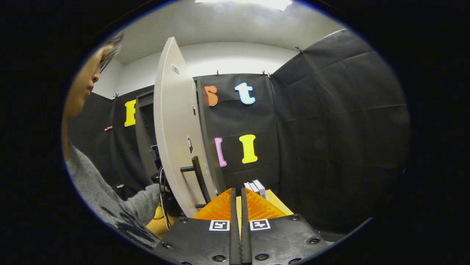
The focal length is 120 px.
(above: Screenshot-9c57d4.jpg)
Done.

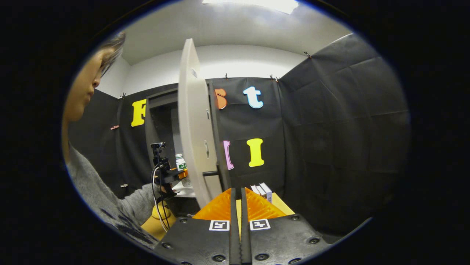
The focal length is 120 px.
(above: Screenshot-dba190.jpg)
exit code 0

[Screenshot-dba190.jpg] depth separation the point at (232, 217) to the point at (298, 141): 0.875m.
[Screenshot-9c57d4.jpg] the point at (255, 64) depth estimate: 1.188m.
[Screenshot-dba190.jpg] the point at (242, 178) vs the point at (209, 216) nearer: The point at (209, 216).
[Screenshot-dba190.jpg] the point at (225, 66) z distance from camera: 1.160m.
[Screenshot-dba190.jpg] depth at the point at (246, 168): 1.080m.
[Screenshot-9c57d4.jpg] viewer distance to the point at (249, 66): 1.173m.
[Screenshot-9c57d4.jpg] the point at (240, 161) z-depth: 1.082m.
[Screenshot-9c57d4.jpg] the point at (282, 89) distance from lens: 0.986m.
